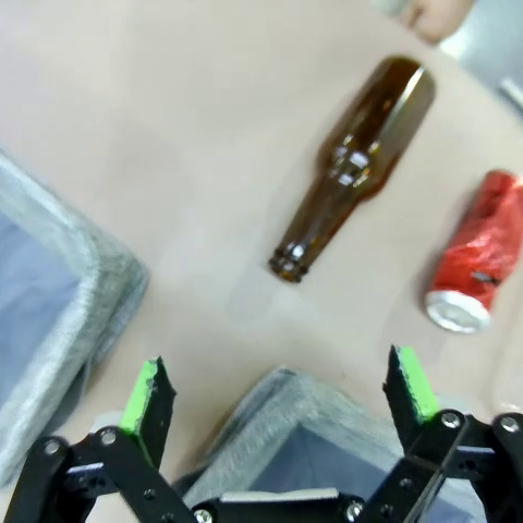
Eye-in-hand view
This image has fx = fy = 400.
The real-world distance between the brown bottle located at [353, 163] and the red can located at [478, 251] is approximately 4 in.
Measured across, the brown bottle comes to 2 in.
